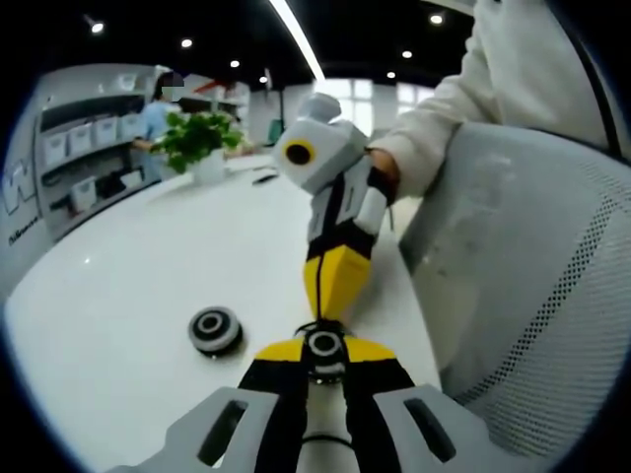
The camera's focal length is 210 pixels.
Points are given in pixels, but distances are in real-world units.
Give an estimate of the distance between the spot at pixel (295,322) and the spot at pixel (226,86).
Best guess: 446.9 centimeters.
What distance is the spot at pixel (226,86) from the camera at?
Looks like 290.3 centimeters.
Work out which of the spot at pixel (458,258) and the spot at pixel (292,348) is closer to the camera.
the spot at pixel (292,348)
